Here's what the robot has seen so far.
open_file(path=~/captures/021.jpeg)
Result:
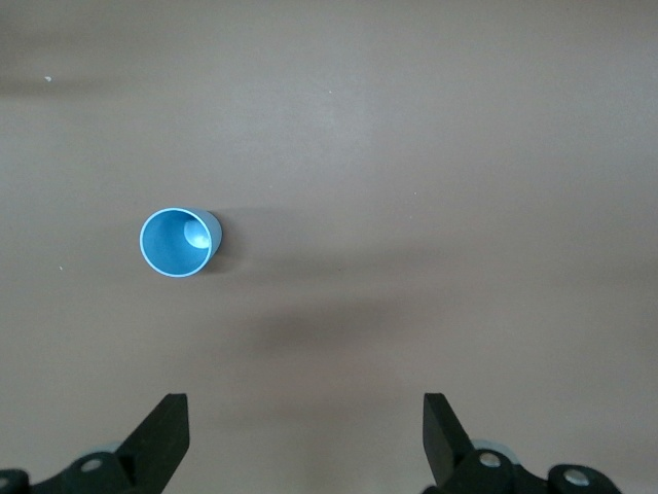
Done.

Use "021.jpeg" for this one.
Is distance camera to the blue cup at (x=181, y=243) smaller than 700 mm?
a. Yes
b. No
a. Yes
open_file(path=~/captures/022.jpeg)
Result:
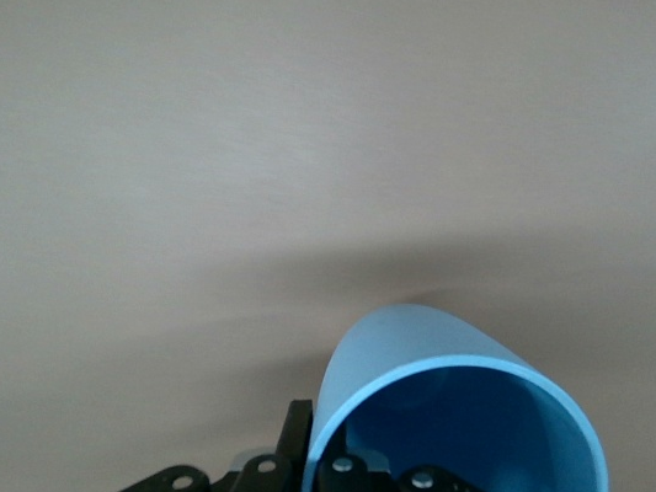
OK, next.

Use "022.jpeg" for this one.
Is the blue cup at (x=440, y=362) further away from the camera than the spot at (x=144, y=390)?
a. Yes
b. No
b. No
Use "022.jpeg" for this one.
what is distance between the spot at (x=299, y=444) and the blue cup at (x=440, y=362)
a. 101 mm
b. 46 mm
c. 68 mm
b. 46 mm
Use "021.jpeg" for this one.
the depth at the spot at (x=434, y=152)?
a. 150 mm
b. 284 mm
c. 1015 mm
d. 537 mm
d. 537 mm
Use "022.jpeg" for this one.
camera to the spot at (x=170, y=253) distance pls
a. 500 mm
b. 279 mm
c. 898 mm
b. 279 mm
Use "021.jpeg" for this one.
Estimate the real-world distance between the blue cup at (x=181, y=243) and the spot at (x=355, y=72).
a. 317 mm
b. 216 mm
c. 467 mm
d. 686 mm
a. 317 mm
